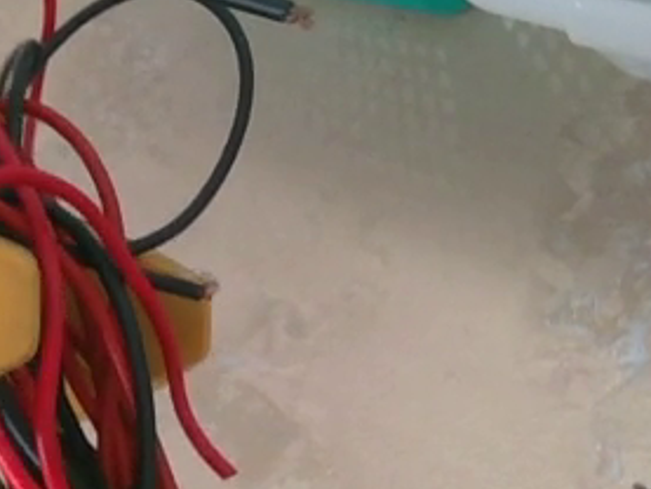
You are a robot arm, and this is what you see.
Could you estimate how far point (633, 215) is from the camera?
about 38.2 cm
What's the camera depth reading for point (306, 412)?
about 40.6 cm
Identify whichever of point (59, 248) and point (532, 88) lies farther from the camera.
point (532, 88)
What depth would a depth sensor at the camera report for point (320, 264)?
about 43.3 cm
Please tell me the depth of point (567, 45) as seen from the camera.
about 42.3 cm
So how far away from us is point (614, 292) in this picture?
about 37.3 cm
